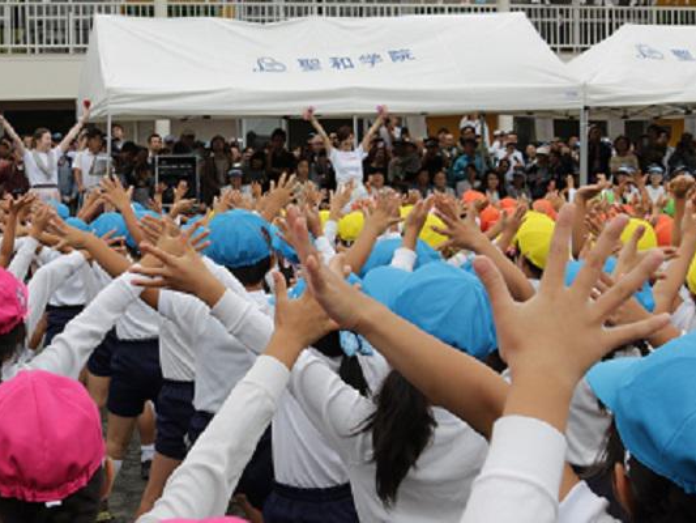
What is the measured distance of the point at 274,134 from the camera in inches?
659

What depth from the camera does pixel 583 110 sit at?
1426 centimetres

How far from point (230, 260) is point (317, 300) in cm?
275

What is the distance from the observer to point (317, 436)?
4.00 m

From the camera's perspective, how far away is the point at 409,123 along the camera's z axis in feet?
83.3

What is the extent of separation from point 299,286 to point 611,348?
260cm

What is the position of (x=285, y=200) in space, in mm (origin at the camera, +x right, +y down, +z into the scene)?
(-366, -355, 6896)

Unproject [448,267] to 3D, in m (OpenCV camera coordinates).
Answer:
(0.28, 0.02, 3.35)

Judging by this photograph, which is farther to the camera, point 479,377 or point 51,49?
point 51,49

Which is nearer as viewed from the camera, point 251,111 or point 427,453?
point 427,453

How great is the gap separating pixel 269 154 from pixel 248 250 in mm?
11703

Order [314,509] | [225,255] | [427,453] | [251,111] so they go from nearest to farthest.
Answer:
[427,453], [314,509], [225,255], [251,111]

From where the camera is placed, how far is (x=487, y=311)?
309 cm

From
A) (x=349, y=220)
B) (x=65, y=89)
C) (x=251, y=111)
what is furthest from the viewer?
(x=65, y=89)

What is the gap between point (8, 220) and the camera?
5.57 m

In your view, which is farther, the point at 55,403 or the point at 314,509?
the point at 314,509

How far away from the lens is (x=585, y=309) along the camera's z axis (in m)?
1.77

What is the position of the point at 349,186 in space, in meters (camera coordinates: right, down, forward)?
(0.01, -0.57, 9.02)

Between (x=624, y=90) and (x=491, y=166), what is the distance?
348 centimetres

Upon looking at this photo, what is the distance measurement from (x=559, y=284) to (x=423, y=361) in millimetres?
492

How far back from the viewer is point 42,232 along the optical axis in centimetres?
525

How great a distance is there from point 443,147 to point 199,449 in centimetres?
1677

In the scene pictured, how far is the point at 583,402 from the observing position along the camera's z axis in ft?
11.7
